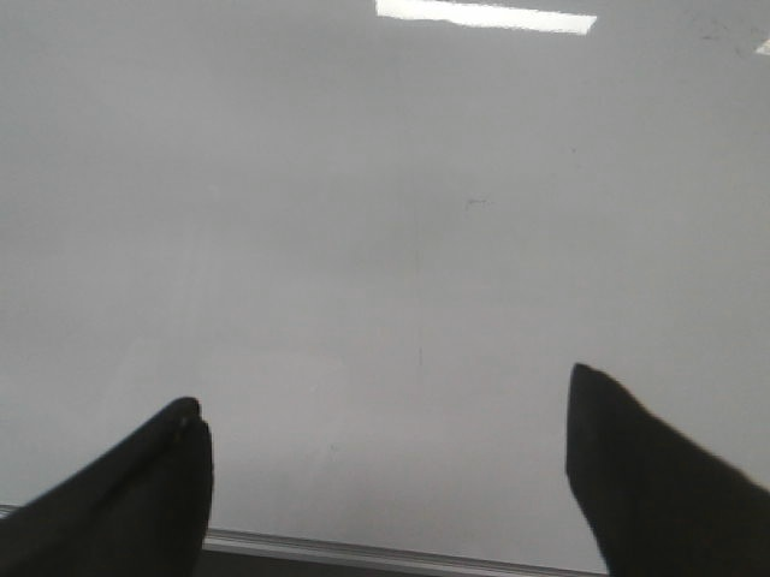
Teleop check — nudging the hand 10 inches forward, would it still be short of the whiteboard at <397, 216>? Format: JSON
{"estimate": false}

